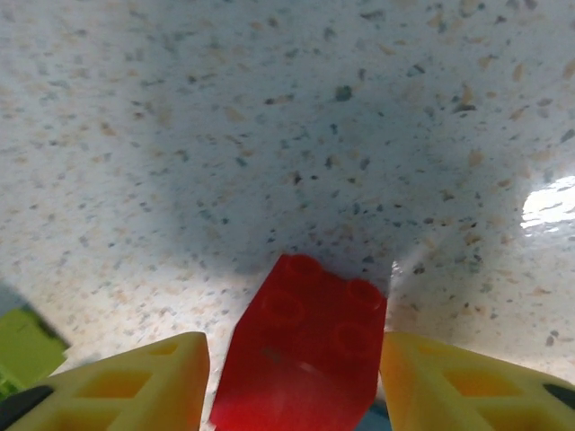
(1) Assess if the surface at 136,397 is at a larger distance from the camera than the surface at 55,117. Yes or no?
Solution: no
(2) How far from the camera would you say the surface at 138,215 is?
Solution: Roughly 11.0cm.
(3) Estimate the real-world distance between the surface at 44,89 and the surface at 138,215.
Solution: My estimate is 4.4cm.
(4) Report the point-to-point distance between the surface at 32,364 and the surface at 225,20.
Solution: I'd say 15.6cm.
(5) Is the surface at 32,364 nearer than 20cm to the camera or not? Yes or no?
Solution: yes
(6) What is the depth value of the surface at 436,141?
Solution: Maybe 7.4cm.
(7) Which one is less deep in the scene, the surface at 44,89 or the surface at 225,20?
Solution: I'd say the surface at 225,20.
